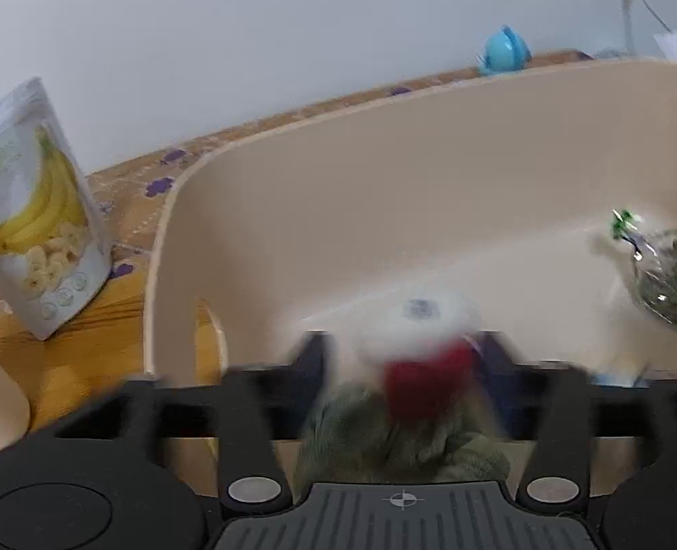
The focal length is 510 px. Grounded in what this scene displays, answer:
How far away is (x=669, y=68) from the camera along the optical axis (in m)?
0.232

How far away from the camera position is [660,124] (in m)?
0.254

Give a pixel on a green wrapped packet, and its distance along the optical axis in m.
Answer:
(669,279), 0.236 m

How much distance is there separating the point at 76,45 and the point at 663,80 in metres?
0.506

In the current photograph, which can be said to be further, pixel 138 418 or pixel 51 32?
pixel 51 32

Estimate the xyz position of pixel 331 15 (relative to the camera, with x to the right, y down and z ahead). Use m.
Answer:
(-0.013, -0.265, 0.473)

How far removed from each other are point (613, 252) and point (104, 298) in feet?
1.165

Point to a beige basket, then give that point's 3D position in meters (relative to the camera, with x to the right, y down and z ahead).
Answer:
(407, 184), at (0.036, -0.048, 0.264)

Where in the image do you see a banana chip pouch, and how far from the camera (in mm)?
(24, 212), 299 mm

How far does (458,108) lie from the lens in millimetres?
244

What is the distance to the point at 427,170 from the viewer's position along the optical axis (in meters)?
0.262

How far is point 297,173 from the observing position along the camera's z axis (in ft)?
0.806

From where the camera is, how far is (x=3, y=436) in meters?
0.251

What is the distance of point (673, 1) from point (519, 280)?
0.612 metres

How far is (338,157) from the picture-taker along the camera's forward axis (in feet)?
0.807

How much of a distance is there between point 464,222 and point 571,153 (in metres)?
0.078

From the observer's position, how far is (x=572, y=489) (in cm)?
6.0

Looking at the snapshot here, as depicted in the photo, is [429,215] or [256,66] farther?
[256,66]

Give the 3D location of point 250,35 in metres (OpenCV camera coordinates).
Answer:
(-0.094, -0.237, 0.466)

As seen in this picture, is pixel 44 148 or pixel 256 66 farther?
pixel 256 66
